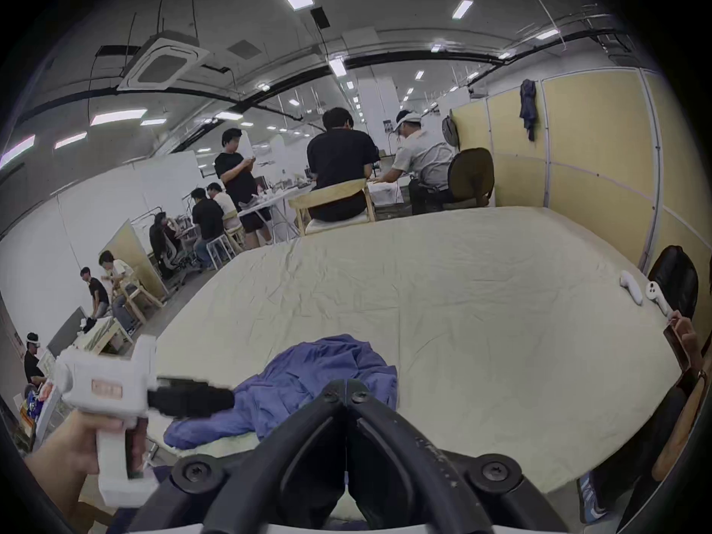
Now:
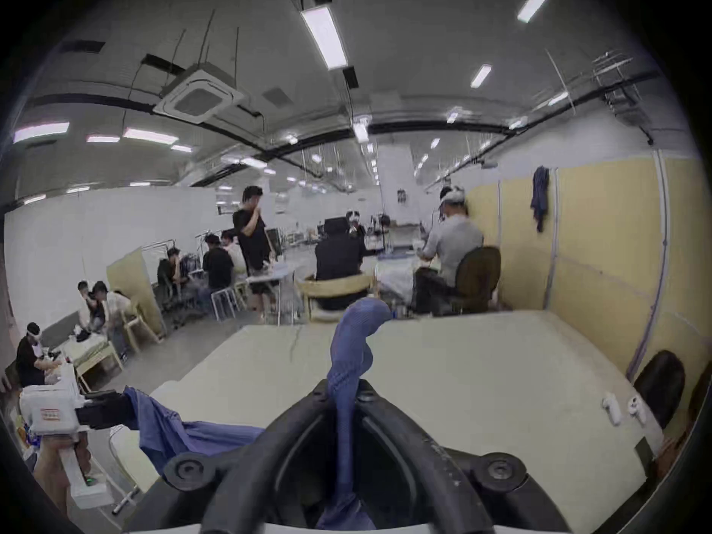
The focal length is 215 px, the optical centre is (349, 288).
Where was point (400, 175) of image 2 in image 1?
[385, 106]
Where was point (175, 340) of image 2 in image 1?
[177, 300]
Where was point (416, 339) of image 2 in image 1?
[412, 229]
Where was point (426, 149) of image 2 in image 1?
[411, 81]
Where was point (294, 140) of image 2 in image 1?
[268, 87]
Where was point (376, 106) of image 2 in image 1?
[352, 43]
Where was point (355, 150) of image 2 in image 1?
[334, 89]
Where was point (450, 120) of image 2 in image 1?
[433, 50]
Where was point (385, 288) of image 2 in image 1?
[379, 205]
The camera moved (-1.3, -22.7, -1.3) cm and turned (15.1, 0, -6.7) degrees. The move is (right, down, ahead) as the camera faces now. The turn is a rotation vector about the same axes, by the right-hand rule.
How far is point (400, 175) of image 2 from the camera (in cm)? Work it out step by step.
Match in image 1: (385, 106)
Lens distortion: too large to triangulate
Estimated depth ≈ 589.3 cm
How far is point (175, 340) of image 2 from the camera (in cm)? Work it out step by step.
Match in image 1: (177, 300)
Lens distortion: too large to triangulate
Estimated depth ≈ 235.1 cm
